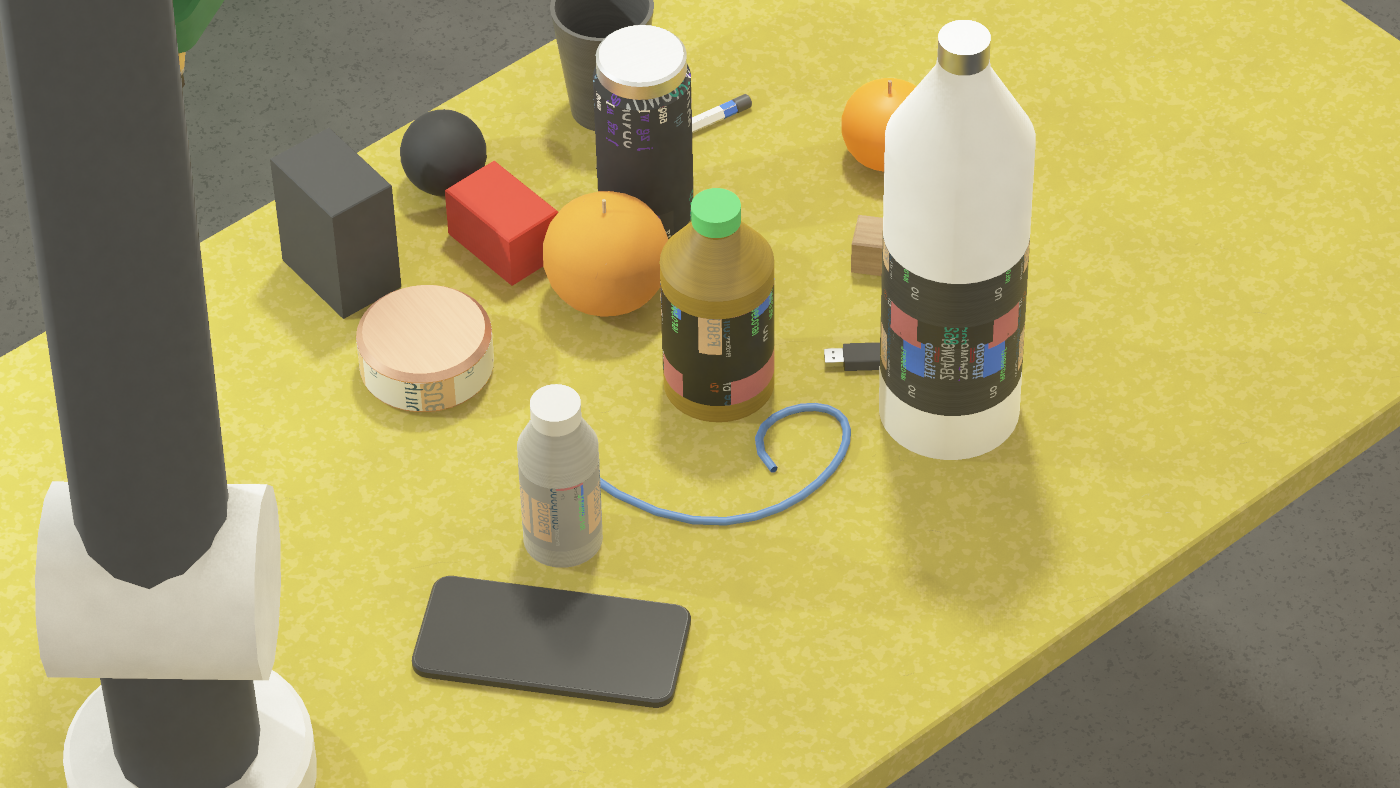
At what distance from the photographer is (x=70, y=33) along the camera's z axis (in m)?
2.03

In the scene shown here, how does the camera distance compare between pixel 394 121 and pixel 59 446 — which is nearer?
pixel 59 446

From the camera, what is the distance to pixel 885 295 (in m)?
2.55

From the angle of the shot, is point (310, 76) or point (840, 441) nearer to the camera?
point (840, 441)

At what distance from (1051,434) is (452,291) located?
387 millimetres

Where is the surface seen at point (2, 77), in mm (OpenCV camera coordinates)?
(-652, -296, 3955)

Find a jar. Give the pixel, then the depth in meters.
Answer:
[645, 121], 2.659 meters

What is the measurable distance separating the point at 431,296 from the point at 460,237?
0.09 meters

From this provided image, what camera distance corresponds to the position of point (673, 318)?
101.80 inches

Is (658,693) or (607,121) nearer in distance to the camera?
(658,693)

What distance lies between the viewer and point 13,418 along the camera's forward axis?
264.7cm

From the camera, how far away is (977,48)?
2.41 m

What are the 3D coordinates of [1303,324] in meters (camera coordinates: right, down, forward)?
(0.383, -0.044, 2.686)

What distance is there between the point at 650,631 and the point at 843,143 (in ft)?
1.46

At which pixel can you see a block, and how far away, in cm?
(499,221), 270.1 cm

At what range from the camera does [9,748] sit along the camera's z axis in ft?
8.10

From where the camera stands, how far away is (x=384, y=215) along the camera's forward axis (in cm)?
266.6

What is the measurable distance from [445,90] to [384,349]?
1.32 meters

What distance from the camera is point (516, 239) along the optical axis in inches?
106.02
